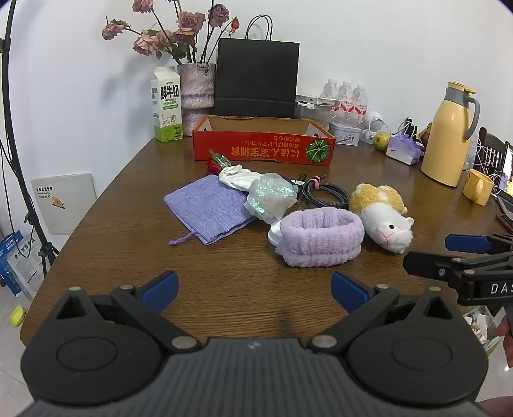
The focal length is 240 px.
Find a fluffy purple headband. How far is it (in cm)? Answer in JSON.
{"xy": [324, 236], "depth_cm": 23.4}
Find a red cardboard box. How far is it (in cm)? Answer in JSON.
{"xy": [291, 141], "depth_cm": 51.1}
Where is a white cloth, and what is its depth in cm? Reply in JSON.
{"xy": [236, 177], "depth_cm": 36.3}
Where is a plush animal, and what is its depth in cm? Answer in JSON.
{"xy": [380, 207], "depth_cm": 29.1}
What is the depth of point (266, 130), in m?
0.710
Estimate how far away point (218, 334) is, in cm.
18.5
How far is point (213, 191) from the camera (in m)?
0.353
